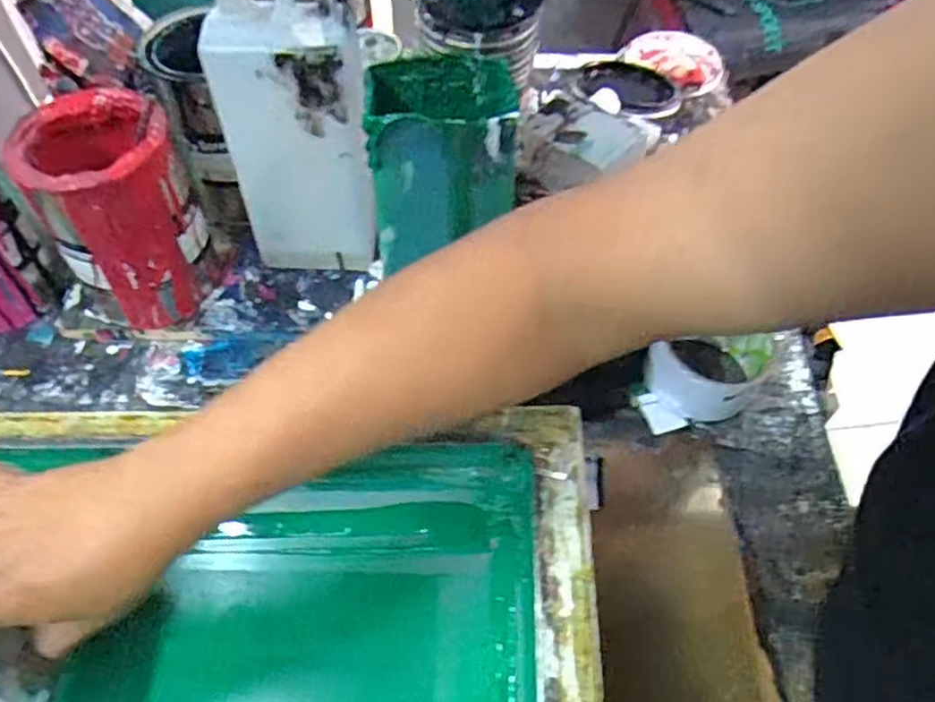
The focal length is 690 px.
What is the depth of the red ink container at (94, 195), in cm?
53.6
